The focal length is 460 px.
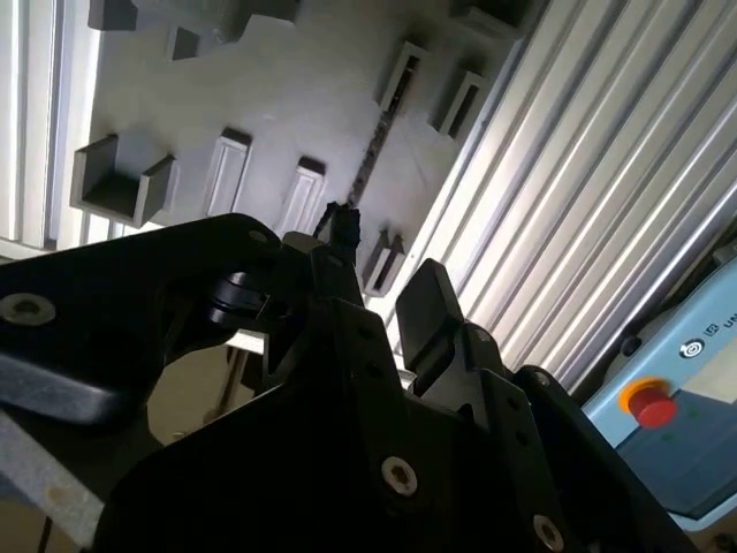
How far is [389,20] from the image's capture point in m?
0.240

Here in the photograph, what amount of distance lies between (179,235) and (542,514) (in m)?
0.083

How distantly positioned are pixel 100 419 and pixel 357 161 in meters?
0.232

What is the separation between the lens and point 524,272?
0.327 meters

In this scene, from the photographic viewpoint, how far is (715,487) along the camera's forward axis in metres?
0.413

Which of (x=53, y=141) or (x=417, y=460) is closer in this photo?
(x=417, y=460)

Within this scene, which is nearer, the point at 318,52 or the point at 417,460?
the point at 417,460

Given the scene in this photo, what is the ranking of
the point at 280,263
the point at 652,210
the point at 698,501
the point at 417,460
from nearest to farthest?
1. the point at 417,460
2. the point at 280,263
3. the point at 652,210
4. the point at 698,501

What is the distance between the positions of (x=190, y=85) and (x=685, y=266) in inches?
14.00

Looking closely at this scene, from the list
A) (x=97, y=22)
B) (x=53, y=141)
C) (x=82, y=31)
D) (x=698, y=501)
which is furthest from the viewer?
(x=698, y=501)

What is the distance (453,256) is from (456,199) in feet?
0.136

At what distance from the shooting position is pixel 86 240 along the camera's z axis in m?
0.301

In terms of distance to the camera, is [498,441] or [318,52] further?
[318,52]

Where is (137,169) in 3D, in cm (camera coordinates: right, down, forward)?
(-13.8, -6.4, 27.3)

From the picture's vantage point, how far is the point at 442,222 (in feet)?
1.001

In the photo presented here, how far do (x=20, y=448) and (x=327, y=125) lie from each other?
23.3cm

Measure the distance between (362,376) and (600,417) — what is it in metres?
0.339

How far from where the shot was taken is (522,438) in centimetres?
8.3

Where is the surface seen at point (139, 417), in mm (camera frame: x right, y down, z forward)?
(-34, 21, 67)

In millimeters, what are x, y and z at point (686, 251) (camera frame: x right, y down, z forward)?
(230, -17, 324)

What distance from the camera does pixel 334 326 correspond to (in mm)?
86

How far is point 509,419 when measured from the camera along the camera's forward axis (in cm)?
8.5

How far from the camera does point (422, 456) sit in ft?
0.220
